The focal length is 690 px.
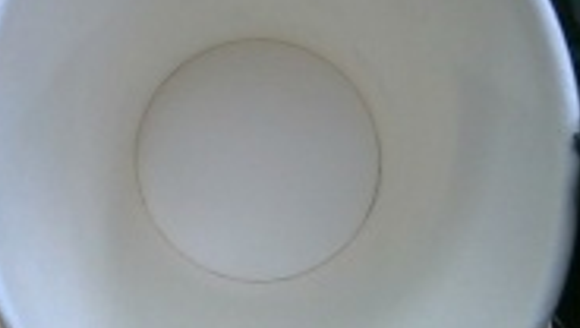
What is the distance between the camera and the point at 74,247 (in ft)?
0.309

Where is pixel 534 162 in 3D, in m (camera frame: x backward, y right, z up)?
(-0.091, 0.029, 0.001)

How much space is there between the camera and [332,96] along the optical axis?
130 millimetres

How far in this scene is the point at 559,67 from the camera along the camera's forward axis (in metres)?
0.086

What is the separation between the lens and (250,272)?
13.1 cm

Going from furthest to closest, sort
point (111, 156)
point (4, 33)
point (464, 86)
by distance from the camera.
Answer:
1. point (111, 156)
2. point (464, 86)
3. point (4, 33)

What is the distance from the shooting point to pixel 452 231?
101mm

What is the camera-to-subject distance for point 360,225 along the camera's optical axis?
0.129 m

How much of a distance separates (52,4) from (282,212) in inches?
2.47

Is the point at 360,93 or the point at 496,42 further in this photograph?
the point at 360,93

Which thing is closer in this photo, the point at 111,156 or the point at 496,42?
the point at 496,42

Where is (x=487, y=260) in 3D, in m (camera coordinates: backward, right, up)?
(-0.094, 0.024, -0.012)

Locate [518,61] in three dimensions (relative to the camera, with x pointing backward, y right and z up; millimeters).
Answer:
(-90, 28, 13)

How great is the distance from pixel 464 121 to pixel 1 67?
0.205 feet

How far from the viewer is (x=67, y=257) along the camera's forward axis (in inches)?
3.61

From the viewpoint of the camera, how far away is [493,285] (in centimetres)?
9.2

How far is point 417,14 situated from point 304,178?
0.139ft

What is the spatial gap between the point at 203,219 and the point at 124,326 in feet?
0.136

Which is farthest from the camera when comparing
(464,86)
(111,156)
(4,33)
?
(111,156)

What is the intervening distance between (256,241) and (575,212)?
0.196 feet

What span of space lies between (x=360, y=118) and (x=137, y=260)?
0.158 feet

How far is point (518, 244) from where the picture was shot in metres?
0.091
